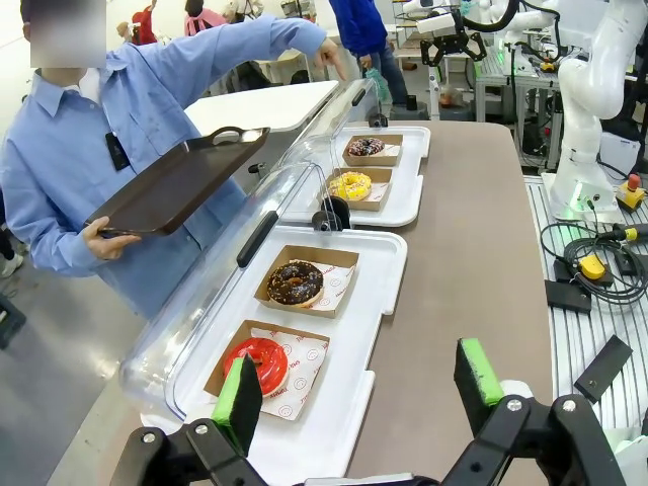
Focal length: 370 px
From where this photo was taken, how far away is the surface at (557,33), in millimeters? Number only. 1543
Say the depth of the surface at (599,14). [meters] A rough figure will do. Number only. 1.34
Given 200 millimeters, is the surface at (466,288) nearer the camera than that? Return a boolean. False
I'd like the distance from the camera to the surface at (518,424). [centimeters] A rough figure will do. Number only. 8
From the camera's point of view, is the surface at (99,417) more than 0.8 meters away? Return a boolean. True
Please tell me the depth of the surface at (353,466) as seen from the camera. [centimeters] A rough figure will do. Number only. 38
